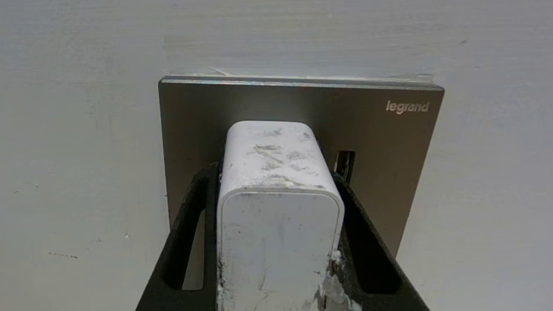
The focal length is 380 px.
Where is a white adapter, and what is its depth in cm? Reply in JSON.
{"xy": [278, 253], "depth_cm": 9.7}
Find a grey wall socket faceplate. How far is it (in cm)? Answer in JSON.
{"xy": [396, 155], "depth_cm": 12.9}
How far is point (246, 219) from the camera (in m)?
0.093
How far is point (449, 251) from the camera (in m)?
0.161
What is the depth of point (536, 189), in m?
0.145
